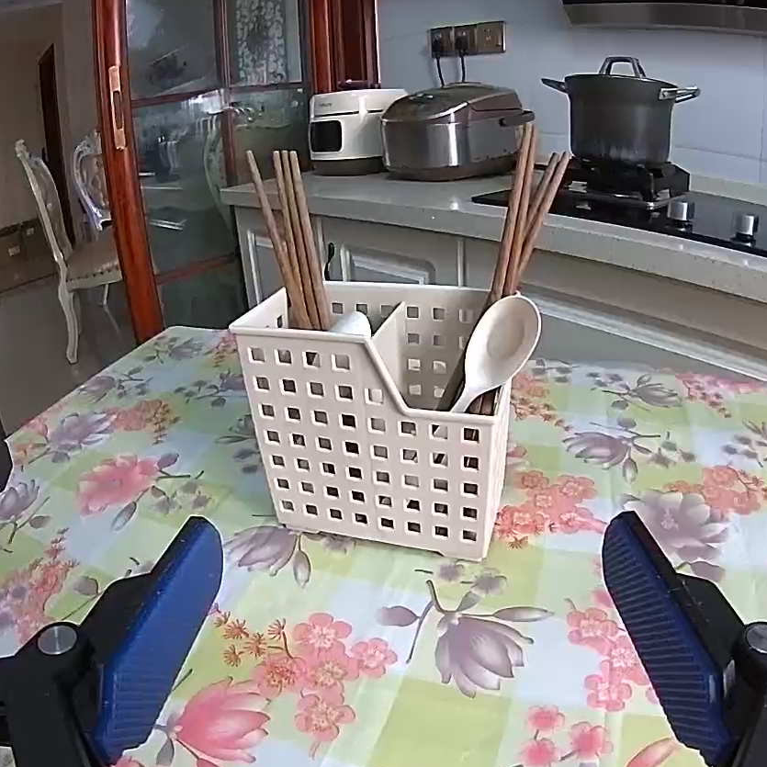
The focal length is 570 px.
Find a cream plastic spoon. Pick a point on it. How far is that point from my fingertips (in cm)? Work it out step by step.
Where the fingertips would meet: at (419, 535), depth ~ 12.9 cm
Cream plastic spoon: at (499, 346), depth ~ 30.7 cm
Forward = object depth - fingertip depth = 30.7 - 12.9 = 17.8 cm
Right of the fingertips ~ 4.5 cm
Down from the fingertips ~ -5.4 cm
Distance = sqrt(forward**2 + right**2 + down**2) = sqrt(17.8**2 + 4.5**2 + (-5.4)**2) = 19.1 cm
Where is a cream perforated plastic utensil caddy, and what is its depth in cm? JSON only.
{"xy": [379, 447], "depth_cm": 31.1}
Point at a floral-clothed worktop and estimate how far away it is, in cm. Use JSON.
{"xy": [534, 721], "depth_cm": 23.5}
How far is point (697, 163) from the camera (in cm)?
108.3
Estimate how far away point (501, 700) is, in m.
0.249
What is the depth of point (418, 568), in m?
0.335
